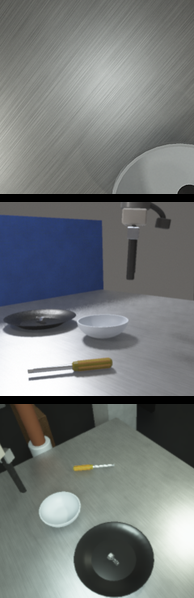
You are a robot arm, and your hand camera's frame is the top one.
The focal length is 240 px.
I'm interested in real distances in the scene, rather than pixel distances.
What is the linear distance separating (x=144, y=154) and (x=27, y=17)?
0.175 metres

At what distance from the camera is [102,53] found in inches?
9.67

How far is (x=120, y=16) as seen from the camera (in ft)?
0.787

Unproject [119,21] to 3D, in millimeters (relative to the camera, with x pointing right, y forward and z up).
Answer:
(22, 241, 74)

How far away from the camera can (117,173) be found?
27.0 centimetres

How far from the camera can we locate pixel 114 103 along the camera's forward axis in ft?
0.838

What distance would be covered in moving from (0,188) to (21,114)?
3.67 inches

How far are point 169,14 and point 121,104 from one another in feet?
0.332

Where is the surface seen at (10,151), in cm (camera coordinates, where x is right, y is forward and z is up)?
(-9.6, 26.2, -6.0)

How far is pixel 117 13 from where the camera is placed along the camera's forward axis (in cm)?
23.9

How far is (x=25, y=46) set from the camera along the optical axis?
24.2 cm

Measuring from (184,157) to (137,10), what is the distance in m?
0.159

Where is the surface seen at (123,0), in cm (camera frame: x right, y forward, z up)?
(2.5, 23.7, 9.4)

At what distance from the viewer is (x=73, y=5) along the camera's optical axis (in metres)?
0.236

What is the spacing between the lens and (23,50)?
0.242m

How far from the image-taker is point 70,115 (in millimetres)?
256
